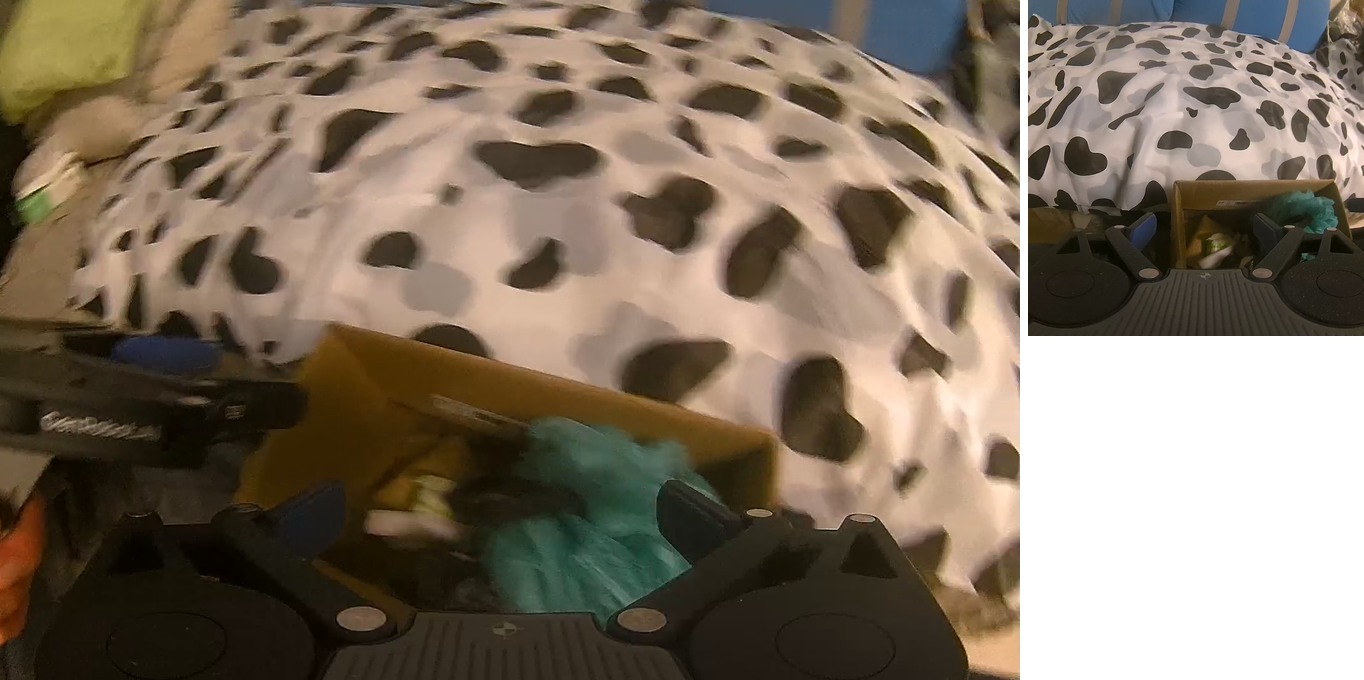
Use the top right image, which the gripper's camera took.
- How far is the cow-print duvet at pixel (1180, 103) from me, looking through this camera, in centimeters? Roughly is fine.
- That's 31 cm.
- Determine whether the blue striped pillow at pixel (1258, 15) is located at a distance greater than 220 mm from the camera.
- yes
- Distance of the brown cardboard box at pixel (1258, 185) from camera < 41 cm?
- yes
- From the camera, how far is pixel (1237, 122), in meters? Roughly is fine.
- Roughly 0.30 m from the viewpoint.
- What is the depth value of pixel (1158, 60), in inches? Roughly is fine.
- Approximately 15 in.
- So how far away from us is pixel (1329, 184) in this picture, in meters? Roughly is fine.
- Approximately 0.26 m.
